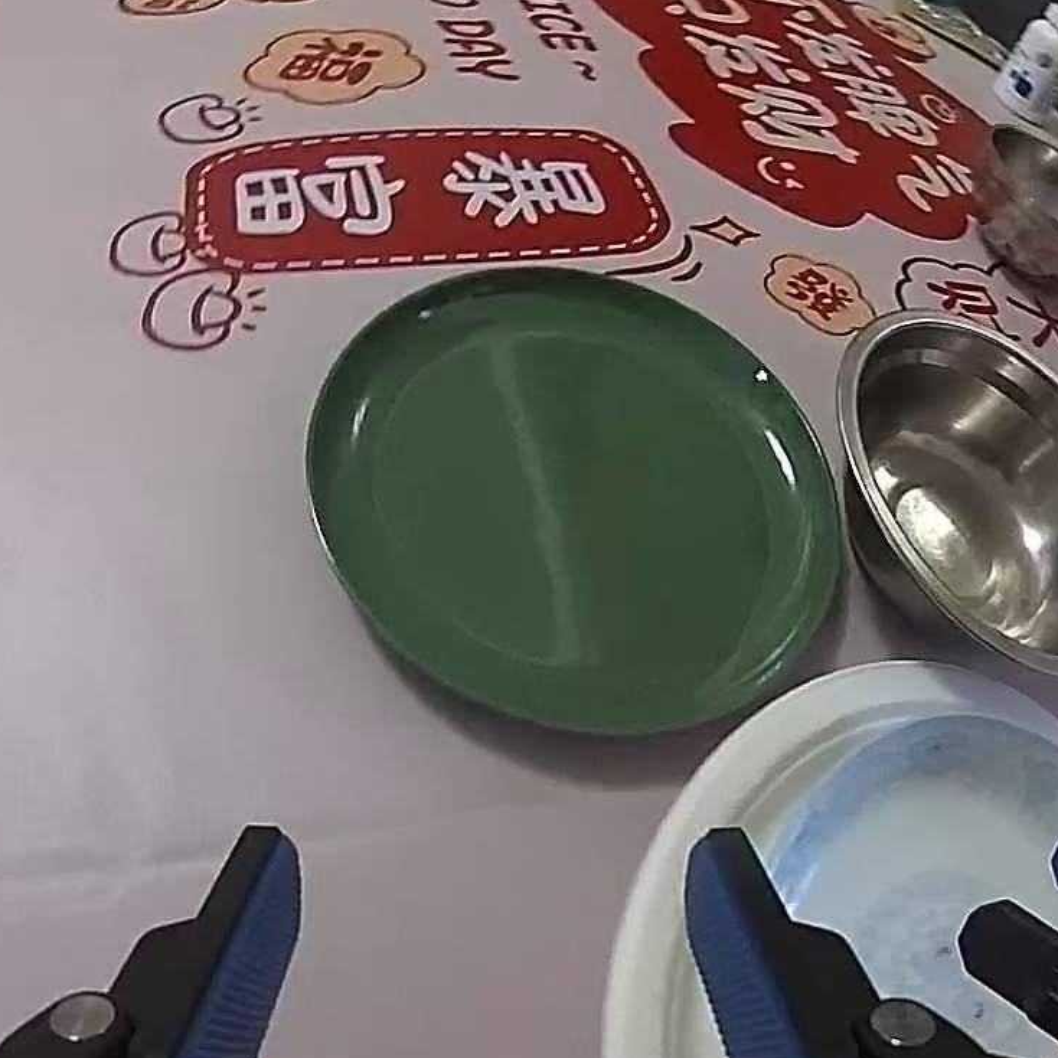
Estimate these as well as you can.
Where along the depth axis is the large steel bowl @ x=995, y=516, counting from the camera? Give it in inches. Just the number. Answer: 12.7
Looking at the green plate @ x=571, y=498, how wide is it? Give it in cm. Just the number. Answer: 17.5
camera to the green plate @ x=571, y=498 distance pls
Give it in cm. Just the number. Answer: 28.4
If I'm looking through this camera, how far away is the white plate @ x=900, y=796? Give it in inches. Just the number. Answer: 9.9
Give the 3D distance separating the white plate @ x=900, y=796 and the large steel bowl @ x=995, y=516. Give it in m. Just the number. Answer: 0.146
